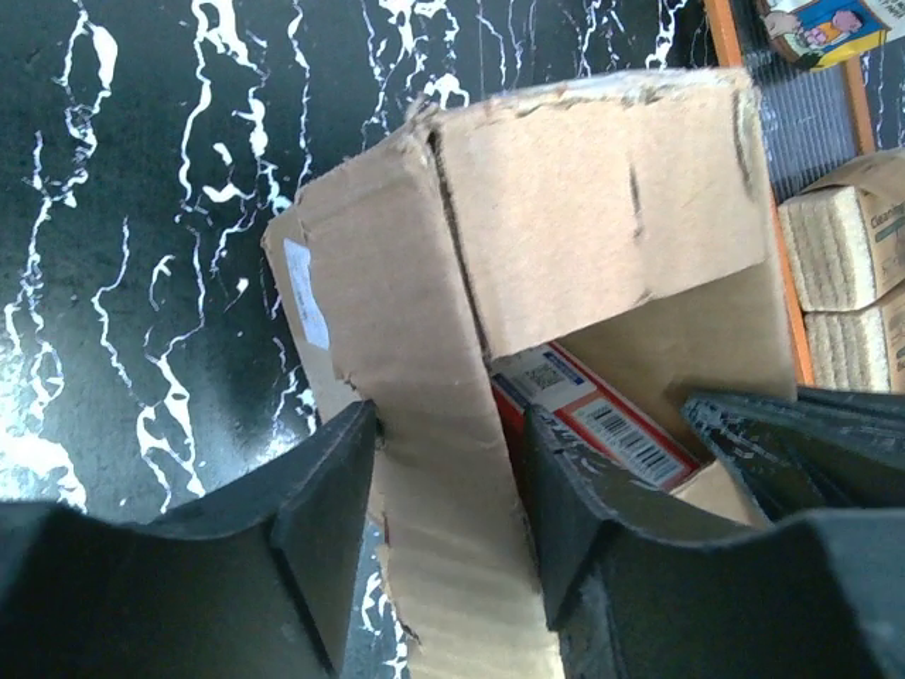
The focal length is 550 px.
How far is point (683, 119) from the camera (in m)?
0.127
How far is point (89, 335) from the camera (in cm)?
26.0
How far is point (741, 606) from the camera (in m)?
0.045
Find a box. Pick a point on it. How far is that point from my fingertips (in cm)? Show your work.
Where the fingertips would meet: pixel (447, 416), depth ≈ 14.9 cm
Box: pixel (843, 225), depth ≈ 43.2 cm
Ahead = object depth - fingertip depth = 43.2 - 14.9 = 28.3 cm
Right of the fingertips ≈ 31.0 cm
Down from the fingertips ≈ -11.4 cm
Total distance = sqrt(ahead^2 + right^2 + down^2) = sqrt(28.3^2 + 31.0^2 + (-11.4)^2) = 43.5 cm
